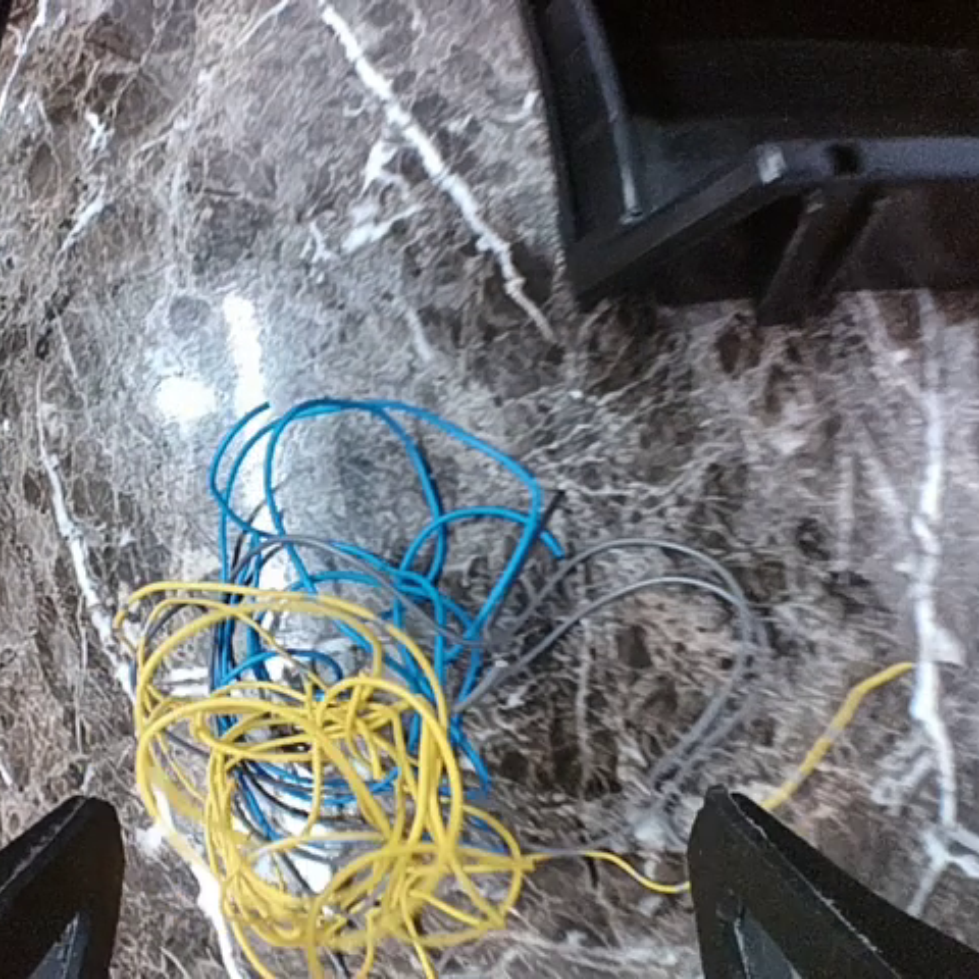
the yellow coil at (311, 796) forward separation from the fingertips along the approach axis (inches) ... 2.6
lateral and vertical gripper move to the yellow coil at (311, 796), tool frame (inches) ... left 1.1, down 2.8
